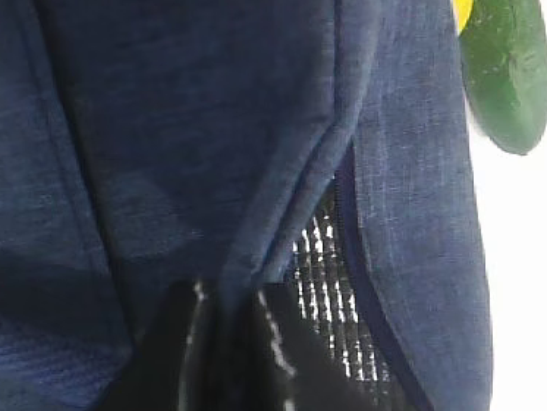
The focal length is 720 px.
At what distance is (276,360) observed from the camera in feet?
0.304

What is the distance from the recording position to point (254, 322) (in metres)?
0.104

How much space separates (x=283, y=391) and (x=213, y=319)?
0.92 inches

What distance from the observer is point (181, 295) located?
0.362 ft

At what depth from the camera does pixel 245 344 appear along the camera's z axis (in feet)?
0.348

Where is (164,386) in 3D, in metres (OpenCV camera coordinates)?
(-0.013, 0.021, 0.086)

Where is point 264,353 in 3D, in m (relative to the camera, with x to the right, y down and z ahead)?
(-0.001, 0.019, 0.095)

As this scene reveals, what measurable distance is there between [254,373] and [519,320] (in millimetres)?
350

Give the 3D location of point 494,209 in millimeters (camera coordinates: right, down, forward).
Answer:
(119, 1, 405)

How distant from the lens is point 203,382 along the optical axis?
98 mm

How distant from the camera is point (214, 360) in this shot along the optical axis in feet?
0.348

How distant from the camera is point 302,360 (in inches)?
3.67

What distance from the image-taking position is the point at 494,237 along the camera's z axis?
40.7 centimetres

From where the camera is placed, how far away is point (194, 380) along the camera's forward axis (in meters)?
0.091
